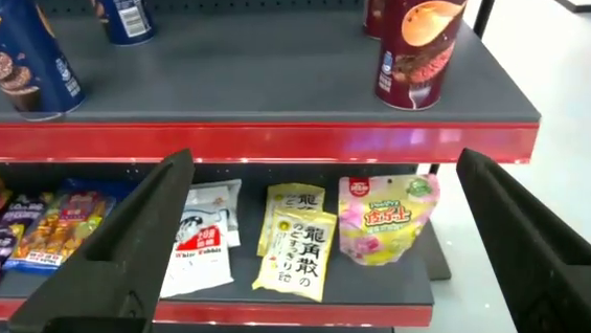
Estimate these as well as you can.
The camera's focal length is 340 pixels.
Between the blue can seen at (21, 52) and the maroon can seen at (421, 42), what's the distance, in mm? 346 millimeters
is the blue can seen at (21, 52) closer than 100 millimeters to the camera no
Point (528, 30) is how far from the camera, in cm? 271.0 centimeters
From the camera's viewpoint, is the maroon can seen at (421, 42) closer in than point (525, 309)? no
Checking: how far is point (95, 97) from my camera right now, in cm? 37.3 centimeters
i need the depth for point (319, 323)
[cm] 65.8 centimeters
